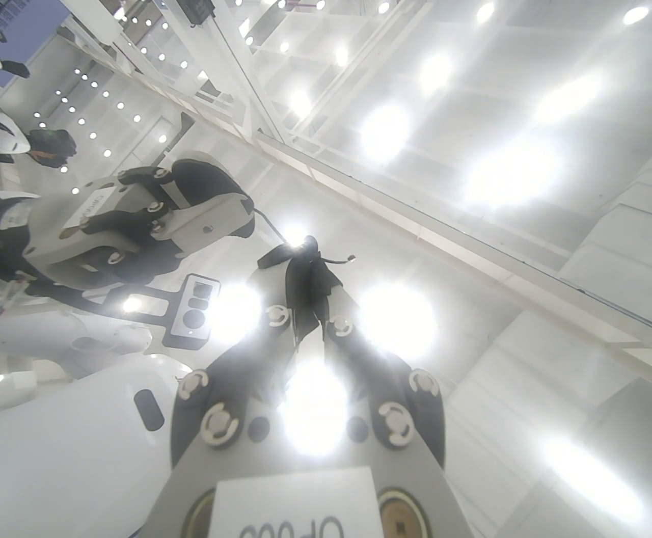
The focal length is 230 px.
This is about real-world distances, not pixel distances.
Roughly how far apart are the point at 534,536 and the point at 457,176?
3397 mm

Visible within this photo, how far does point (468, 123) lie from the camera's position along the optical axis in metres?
3.004

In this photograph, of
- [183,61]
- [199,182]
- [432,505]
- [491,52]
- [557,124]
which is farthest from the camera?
[183,61]

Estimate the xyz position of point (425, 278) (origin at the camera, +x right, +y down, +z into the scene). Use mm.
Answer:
(1490, 149, 3034)

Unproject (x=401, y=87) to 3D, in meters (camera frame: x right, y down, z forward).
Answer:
(1.337, -2.737, 3.472)

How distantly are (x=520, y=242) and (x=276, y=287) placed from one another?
297.9 cm

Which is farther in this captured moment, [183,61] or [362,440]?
[183,61]

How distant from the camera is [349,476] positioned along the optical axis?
54 mm

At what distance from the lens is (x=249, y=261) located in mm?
4113

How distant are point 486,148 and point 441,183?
0.594m

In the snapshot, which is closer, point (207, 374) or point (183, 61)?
point (207, 374)

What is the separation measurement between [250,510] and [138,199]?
0.182m

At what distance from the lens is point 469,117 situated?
3022 millimetres

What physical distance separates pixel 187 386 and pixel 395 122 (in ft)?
13.319

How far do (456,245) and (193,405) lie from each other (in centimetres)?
245.3

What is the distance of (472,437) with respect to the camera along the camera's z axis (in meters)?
2.081

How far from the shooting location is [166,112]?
525.4cm

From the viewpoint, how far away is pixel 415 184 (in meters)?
2.976

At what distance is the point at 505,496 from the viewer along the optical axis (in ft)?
6.159

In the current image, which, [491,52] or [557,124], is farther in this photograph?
[491,52]

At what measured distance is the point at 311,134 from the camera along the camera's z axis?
3.396 m

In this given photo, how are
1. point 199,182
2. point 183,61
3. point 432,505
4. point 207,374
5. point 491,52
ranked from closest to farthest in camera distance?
point 432,505 < point 207,374 < point 199,182 < point 491,52 < point 183,61

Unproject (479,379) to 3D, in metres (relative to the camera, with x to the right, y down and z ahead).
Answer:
(1.640, 1.110, 2.253)
